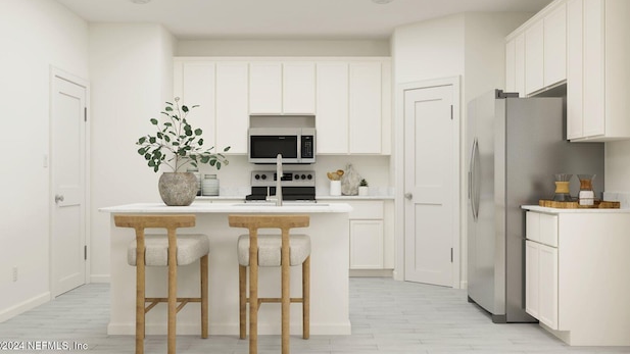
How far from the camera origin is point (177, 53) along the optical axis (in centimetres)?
675

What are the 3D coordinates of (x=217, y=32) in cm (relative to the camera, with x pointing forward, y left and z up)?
(648, 109, 163)

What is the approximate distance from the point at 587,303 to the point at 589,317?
0.31ft

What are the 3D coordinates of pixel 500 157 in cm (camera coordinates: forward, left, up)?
(427, -138, 14)

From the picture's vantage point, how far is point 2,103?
438 centimetres

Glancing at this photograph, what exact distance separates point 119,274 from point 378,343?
5.86 feet

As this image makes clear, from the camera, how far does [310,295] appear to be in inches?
154

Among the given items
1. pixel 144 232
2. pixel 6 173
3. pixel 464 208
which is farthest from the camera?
pixel 464 208

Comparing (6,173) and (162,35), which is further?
(162,35)

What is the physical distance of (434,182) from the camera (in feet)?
19.4

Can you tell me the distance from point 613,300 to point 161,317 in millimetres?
2964

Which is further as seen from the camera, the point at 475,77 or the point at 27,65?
the point at 475,77

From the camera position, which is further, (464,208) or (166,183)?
(464,208)

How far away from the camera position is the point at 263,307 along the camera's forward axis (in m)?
3.92

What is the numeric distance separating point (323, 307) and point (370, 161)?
3136mm

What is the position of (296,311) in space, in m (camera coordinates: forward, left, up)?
(3.91, 0.12, -0.91)

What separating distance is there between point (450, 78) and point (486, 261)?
2.08 m

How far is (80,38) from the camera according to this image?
5819 millimetres

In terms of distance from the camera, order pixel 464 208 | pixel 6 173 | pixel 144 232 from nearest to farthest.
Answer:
pixel 144 232
pixel 6 173
pixel 464 208

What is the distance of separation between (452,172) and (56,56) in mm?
3911

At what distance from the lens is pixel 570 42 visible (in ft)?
13.6

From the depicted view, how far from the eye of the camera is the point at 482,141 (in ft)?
15.1

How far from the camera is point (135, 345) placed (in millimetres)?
3604
